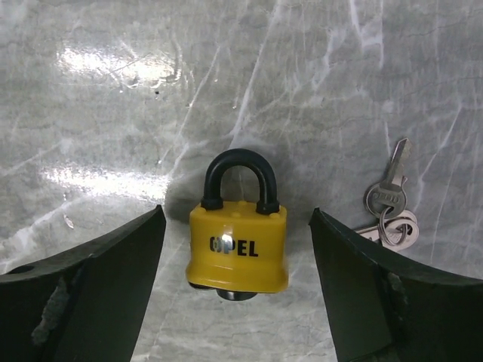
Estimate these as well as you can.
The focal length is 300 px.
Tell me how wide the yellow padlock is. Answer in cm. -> Roughly 4.3 cm.
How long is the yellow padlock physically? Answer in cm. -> Roughly 7.1 cm.
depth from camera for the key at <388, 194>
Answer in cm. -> Roughly 14.6 cm.
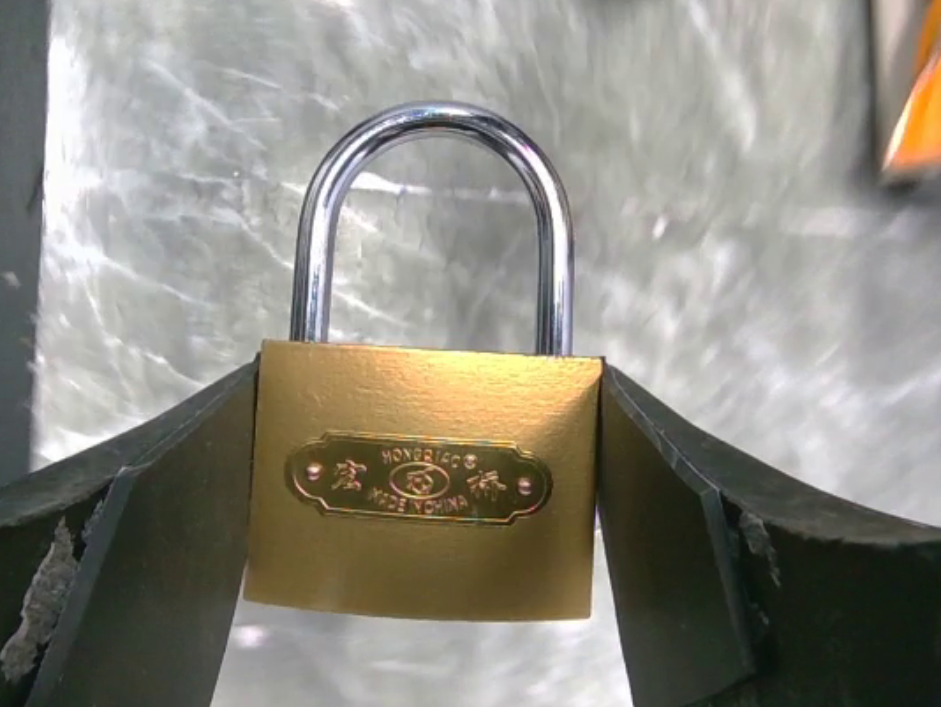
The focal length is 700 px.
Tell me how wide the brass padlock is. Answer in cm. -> Roughly 6.5 cm.
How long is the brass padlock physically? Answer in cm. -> Roughly 9.7 cm.
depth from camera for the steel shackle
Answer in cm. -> Roughly 14.0 cm.
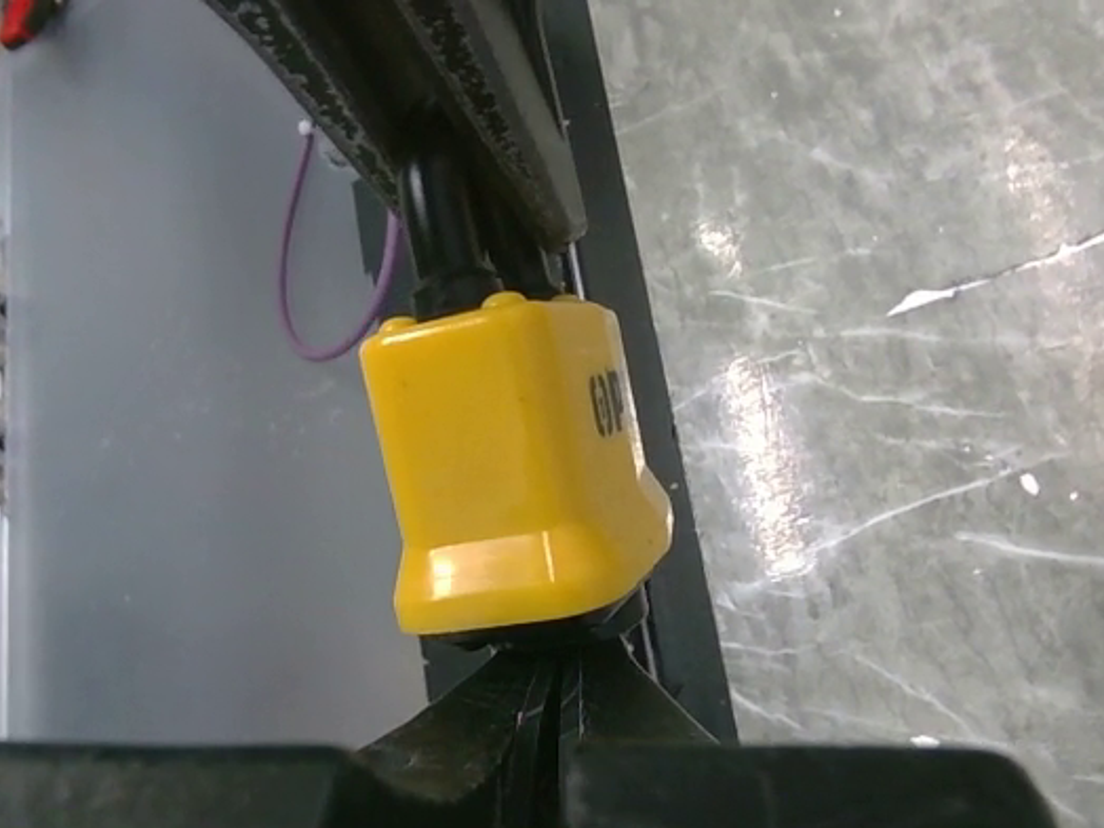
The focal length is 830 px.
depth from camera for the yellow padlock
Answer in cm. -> Roughly 9.0 cm.
